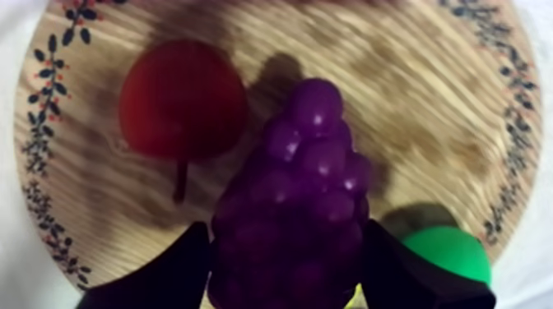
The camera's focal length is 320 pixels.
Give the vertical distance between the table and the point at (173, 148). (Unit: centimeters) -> 4.6 centimeters.
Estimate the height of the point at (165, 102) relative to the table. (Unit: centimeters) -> 4.5 centimeters.
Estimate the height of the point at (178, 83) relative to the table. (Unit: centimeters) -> 4.3 centimeters.
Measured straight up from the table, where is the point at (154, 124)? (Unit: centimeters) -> 4.6 centimeters.
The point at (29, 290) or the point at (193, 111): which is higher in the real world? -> The point at (193, 111).
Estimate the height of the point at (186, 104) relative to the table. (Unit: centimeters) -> 4.5 centimeters.
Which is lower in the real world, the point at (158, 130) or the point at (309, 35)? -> The point at (309, 35).
